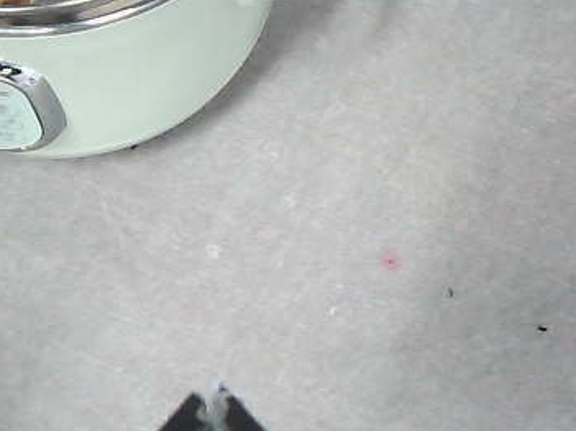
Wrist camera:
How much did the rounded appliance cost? Can't tell from the photo.
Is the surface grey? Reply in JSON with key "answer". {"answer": "yes"}
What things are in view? Pale green pot-like appliance, grey surface, small dark specks, pink spot, dark gripper tips.
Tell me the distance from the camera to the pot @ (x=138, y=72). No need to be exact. 333 millimeters
